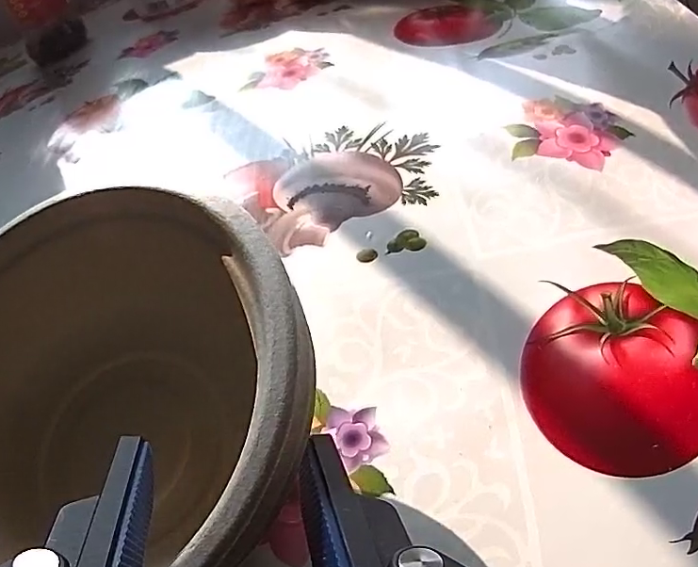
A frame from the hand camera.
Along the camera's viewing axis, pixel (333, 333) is 19.3 cm out.
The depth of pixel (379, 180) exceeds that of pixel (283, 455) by 14.1 cm.
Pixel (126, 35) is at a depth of 47.8 cm.
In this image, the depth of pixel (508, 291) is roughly 19.0 cm.
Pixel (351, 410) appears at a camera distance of 17.3 cm.
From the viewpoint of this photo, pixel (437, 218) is 22.1 cm away.
